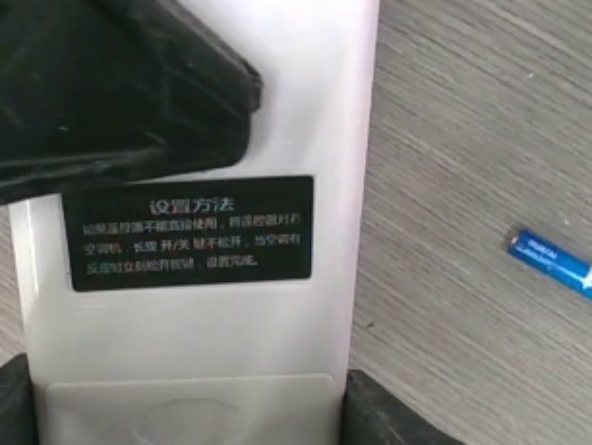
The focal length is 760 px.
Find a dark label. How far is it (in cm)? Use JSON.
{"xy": [182, 233], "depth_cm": 11.1}
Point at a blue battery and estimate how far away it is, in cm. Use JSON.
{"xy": [538, 252], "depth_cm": 25.9}
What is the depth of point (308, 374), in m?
0.122
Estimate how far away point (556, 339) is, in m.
0.268
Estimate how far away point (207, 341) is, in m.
0.119
